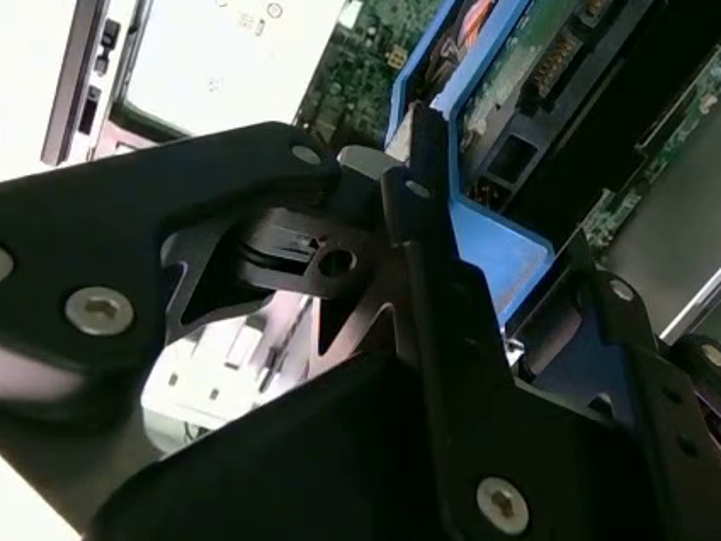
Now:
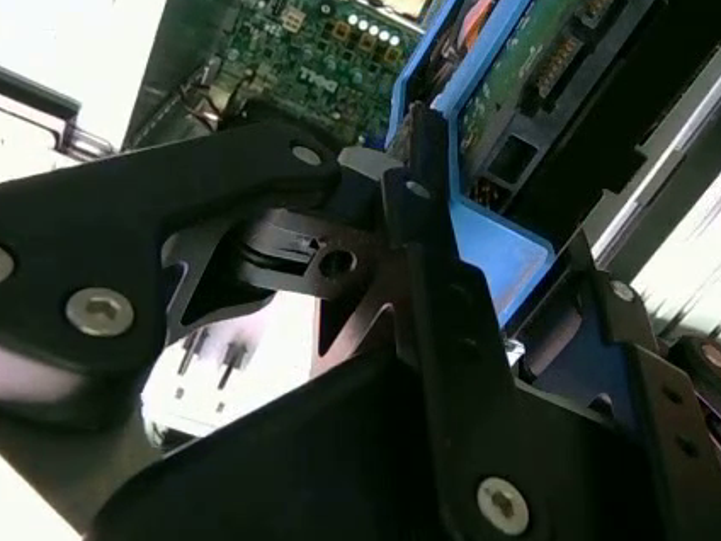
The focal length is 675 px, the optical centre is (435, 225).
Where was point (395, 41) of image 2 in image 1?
hidden
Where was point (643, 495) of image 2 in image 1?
on the gripper
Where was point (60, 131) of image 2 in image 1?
hidden
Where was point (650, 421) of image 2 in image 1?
on the gripper
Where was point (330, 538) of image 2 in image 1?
on the gripper
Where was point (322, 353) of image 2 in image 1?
on the gripper
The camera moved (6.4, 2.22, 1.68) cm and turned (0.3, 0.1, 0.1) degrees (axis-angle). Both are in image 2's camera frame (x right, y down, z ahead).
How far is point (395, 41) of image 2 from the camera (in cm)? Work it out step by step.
Match in image 1: hidden, so can't triangulate
Estimated depth ≈ 43.4 cm
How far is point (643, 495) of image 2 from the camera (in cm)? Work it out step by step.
Match in image 1: it moves with the camera, so can't triangulate
Estimated depth ≈ 7.8 cm
